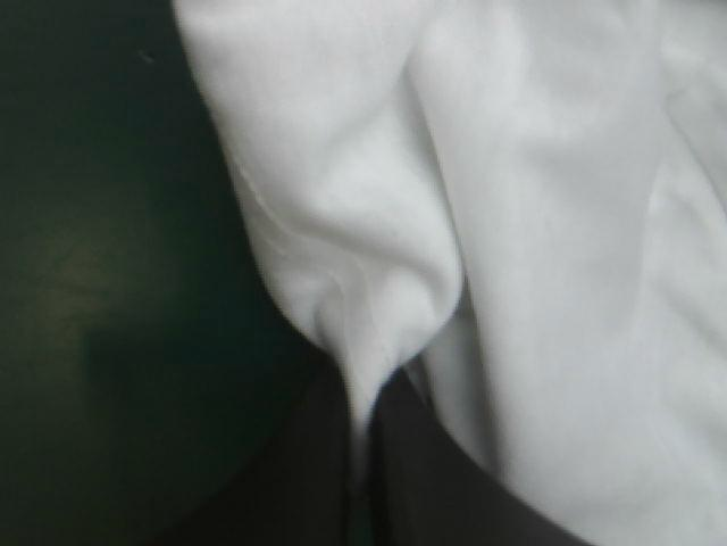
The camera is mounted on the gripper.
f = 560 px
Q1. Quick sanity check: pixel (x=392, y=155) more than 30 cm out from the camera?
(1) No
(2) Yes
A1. (1) No

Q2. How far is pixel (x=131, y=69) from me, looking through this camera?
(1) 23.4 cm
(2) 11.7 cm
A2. (2) 11.7 cm

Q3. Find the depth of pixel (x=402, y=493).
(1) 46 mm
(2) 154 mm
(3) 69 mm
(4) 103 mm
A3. (3) 69 mm

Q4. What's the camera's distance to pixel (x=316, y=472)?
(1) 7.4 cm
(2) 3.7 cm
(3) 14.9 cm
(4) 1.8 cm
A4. (1) 7.4 cm

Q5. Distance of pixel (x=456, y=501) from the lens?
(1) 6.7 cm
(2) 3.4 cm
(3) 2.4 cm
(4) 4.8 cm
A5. (1) 6.7 cm

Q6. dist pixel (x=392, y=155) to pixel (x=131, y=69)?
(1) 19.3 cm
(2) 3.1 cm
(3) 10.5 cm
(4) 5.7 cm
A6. (4) 5.7 cm

